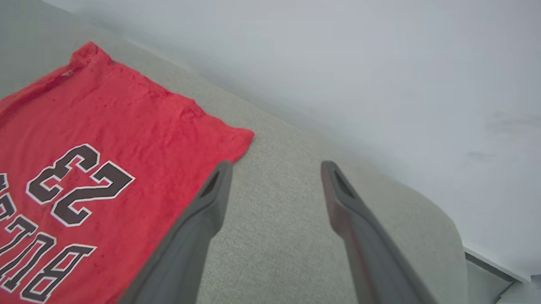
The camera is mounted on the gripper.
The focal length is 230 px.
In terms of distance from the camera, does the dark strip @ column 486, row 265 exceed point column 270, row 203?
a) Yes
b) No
a
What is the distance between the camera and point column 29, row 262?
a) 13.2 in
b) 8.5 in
b
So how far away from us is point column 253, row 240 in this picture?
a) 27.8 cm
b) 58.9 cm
a
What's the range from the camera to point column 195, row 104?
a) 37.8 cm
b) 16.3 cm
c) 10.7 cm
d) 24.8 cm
a
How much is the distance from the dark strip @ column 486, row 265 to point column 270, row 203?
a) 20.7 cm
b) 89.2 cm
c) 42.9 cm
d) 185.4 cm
b
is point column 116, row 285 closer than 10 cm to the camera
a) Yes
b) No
b
